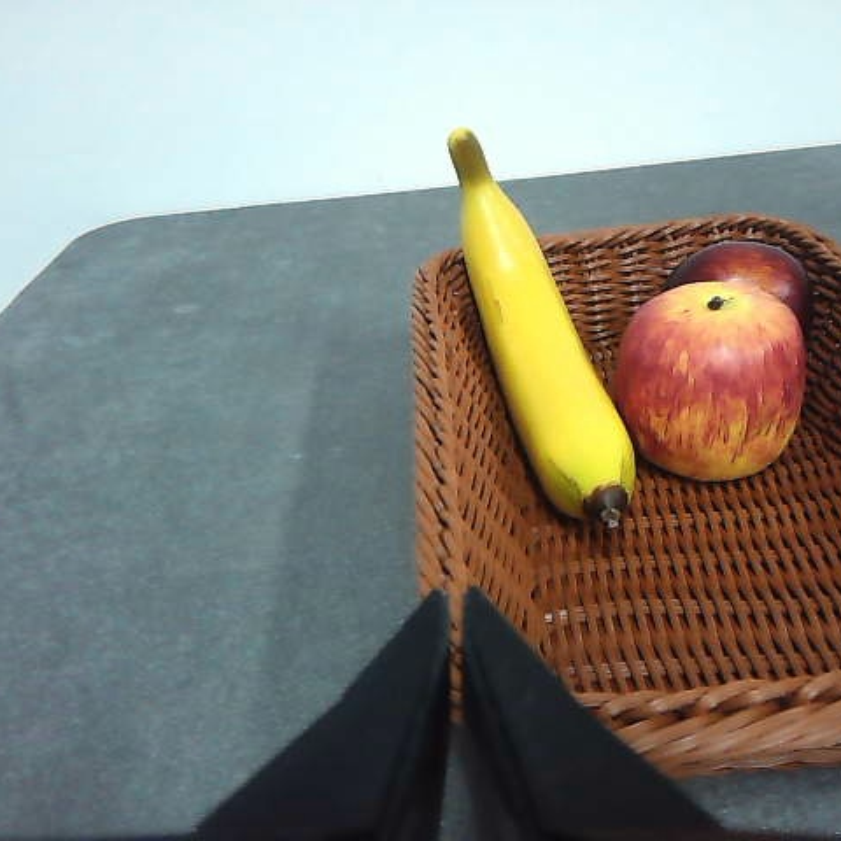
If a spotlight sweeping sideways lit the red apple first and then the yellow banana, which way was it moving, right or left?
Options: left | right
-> left
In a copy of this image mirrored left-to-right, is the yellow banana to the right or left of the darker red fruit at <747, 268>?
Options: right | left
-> right
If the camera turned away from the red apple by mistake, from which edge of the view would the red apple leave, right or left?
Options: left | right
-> right
